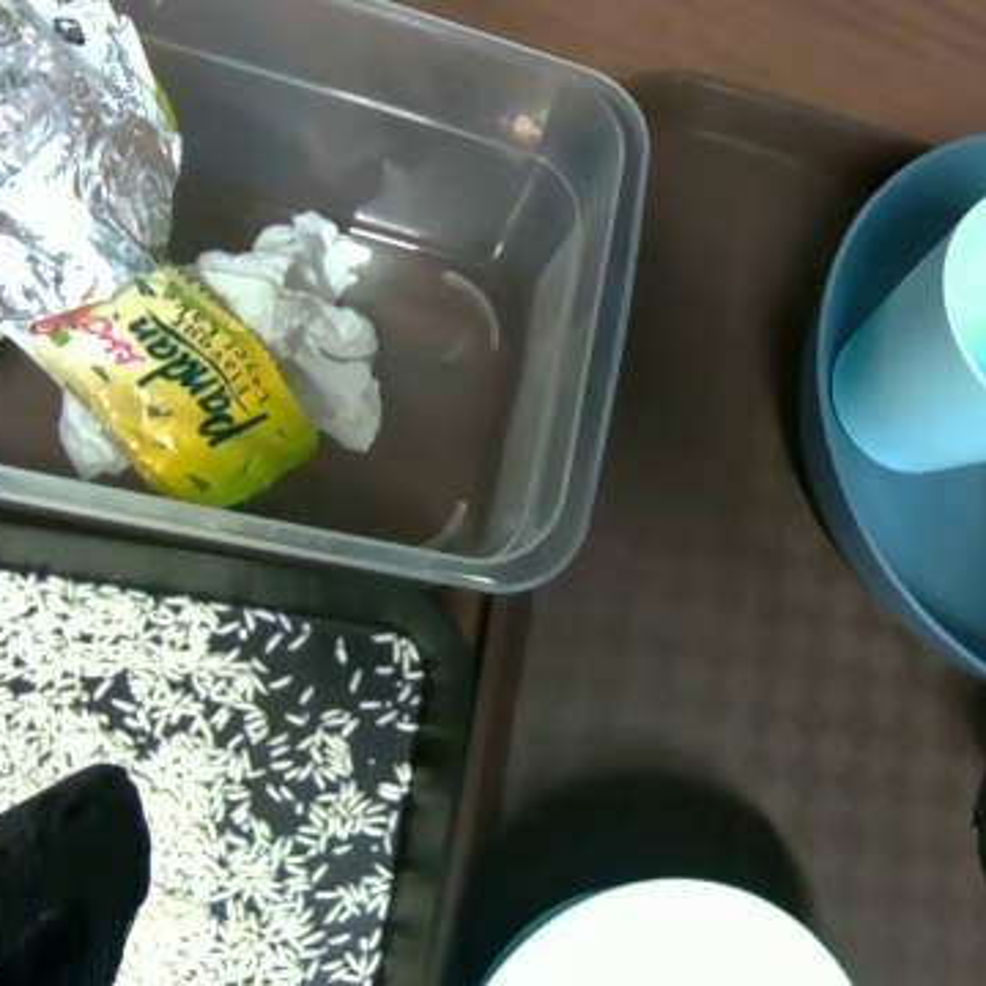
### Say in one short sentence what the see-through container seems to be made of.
It seems to be made of clear plastic.

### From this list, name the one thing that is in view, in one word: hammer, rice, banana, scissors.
Rice

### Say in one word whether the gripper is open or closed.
Open

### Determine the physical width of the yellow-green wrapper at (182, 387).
0.064 m.

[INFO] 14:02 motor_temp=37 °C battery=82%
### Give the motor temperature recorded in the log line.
37 °C

